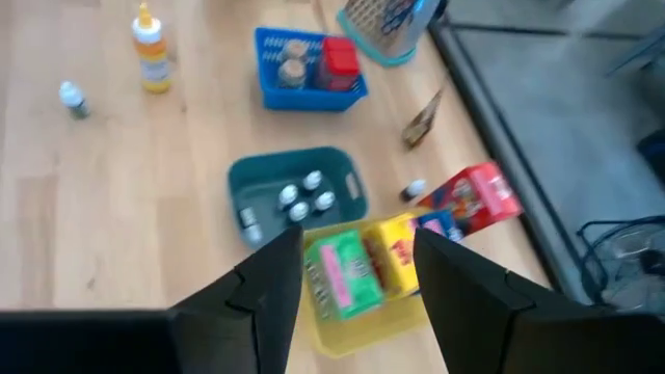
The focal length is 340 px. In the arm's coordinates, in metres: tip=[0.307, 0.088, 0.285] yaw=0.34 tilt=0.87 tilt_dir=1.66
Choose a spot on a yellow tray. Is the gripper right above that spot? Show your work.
Yellow tray: pixel (340, 337)
Where the gripper would land: (262, 323)
Error right in the picture ≈ 0.087 m
Error up in the picture ≈ -0.011 m
Picture right, in the arm's axes = (cos(yaw), sin(yaw)) = (cos(0.34), sin(0.34)) = (0.943, 0.333)
Picture up, in the arm's axes = (-sin(yaw), cos(yaw)) = (-0.333, 0.943)
Move = error right × picture right + error up × picture up = 0.087 × (0.943, 0.333) + (-0.011) × (-0.333, 0.943) = (0.086, 0.019) m
Target = tip + move = (0.307, 0.088) + (0.086, 0.019) = (0.393, 0.107) m
Length of the move = √(0.086² + 0.019²) = 0.088 m
Lined up (within 0.02 m)? 0.088 ≥ 0.02, so no
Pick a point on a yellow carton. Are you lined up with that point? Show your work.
Yellow carton: pixel (389, 234)
Where the gripper would land: (262, 323)
Error right in the picture ≈ 0.098 m
Error up in the picture ≈ 0.073 m
Picture right, in the arm's axes = (cos(yaw), sin(yaw)) = (cos(0.34), sin(0.34)) = (0.943, 0.333)
Picture up, in the arm's axes = (-sin(yaw), cos(yaw)) = (-0.333, 0.943)
Move = error right × picture right + error up × picture up = 0.098 × (0.943, 0.333) + 0.073 × (-0.333, 0.943) = (0.068, 0.101) m
Target = tip + move = (0.307, 0.088) + (0.068, 0.101) = (0.375, 0.189) m
Length of the move = √(0.068² + 0.101²) = 0.122 m
Lined up (within 0.02 m)? 0.122 ≥ 0.02, so no
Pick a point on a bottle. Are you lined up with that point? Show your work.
Bottle: pixel (147, 26)
Where the gripper would land: (262, 323)
Error right in the picture ≈ -0.165 m
Error up in the picture ≈ 0.287 m
Picture right, in the arm's axes = (cos(yaw), sin(yaw)) = (cos(0.34), sin(0.34)) = (0.943, 0.333)
Picture up, in the arm's axes = (-sin(yaw), cos(yaw)) = (-0.333, 0.943)
Move = error right × picture right + error up × picture up = -0.165 × (0.943, 0.333) + 0.287 × (-0.333, 0.943) = (-0.251, 0.216) m
Target = tip + move = (0.307, 0.088) + (-0.251, 0.216) = (0.056, 0.304) m
Length of the move = √((-0.251)² + 0.216²) = 0.331 m
Lined up (within 0.02 m)? 0.331 ≥ 0.02, so no
